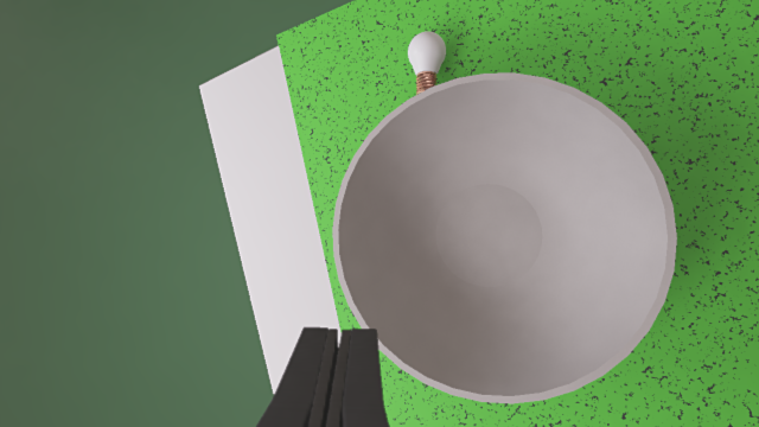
Operator: Looking at the image, is the spot at (710,405) situated on the gripper's left or right?
Robot: right
Operator: For the fingertips to meet the bulb at (426,58), what sideways, vertical and forward/back shift is required? Round it. Say it as you would aloud.
Robot: right: three centimetres; up: six centimetres; forward: sixteen centimetres
Operator: Which horizontal and vertical shift centers the end effector on the spot at (568,344)? Round it. Say it as you would aloud.
Robot: right: nine centimetres; down: six centimetres
Operator: Does reaching the bowl at (504,237) mean moving the hand left or right?
Robot: right
Operator: Measure the sideways offset of the spot at (645,266) from the jaws. Round it. Say it as you would aloud.
Robot: right: twelve centimetres
Operator: Distance of the spot at (645,266) from the lens? Round it. Say it as you would aloud.
Robot: sixteen centimetres
